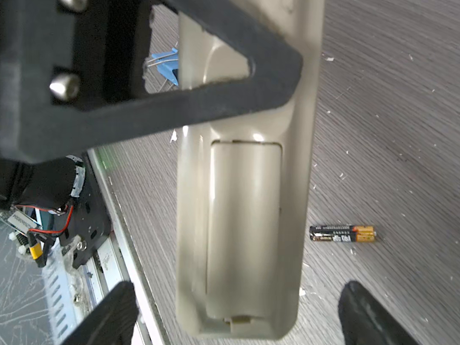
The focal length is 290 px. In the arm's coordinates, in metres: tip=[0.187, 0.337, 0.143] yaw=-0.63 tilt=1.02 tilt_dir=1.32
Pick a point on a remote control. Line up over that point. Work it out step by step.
Remote control: pixel (247, 183)
Spot straight below the gripper: (244, 294)
Gap right in the image ≈ 0.011 m
Gap up in the image ≈ 0.031 m
Image right, in the arm's axes = (cos(yaw), sin(yaw)) = (cos(-0.63), sin(-0.63)) = (0.808, -0.589)
Image up, in the arm's axes = (-sin(yaw), cos(yaw)) = (0.589, 0.808)
Move = gap right · image right + gap up · image up = 0.011 · (0.808, -0.589) + 0.031 · (0.589, 0.808) = (0.027, 0.019) m
New position = tip + move = (0.187, 0.337) + (0.027, 0.019) = (0.214, 0.356) m
Distance to move = √(0.027² + 0.019²) = 0.033 m
Lined up before moving (within 0.02 m)? 0.033 ≥ 0.02, so no
